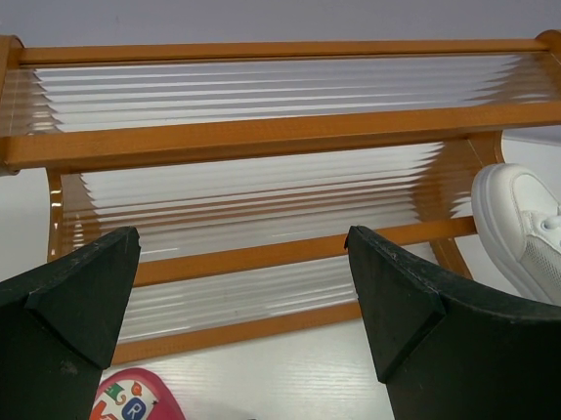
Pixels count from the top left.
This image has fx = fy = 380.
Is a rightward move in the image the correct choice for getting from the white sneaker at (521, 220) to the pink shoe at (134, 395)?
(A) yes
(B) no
B
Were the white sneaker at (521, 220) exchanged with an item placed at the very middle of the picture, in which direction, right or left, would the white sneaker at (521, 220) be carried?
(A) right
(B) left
B
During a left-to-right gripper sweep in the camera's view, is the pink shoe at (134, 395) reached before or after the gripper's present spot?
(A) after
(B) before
B
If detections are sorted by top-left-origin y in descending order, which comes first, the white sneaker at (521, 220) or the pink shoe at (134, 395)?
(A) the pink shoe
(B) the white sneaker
A
